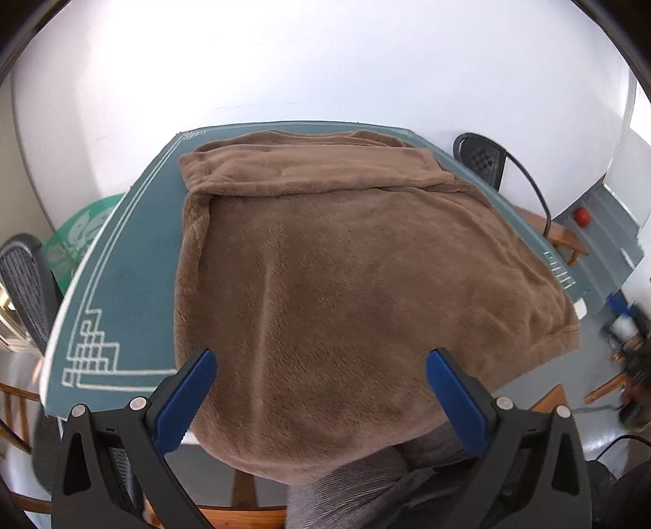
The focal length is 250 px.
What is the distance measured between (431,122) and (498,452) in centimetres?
93.4

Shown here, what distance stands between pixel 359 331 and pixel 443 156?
55.4 centimetres

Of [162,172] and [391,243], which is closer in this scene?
[391,243]

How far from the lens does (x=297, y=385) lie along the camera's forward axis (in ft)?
0.493

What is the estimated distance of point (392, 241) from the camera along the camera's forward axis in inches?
10.16

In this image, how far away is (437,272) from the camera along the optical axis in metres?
0.229

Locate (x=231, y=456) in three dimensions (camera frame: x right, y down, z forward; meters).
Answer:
(-0.057, 0.113, 0.118)

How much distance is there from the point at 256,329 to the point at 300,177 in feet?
0.711

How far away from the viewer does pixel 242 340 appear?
0.172 m

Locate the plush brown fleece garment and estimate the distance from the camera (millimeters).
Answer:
(346, 293), 206 millimeters

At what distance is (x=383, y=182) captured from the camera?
0.333 metres

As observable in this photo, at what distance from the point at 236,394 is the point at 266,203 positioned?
22.2cm

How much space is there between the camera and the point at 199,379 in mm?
88

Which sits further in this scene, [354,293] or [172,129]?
[172,129]

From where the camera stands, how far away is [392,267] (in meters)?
0.230

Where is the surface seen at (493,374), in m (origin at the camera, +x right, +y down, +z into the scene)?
(0.139, 0.081, 0.156)

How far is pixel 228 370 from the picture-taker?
0.154 m
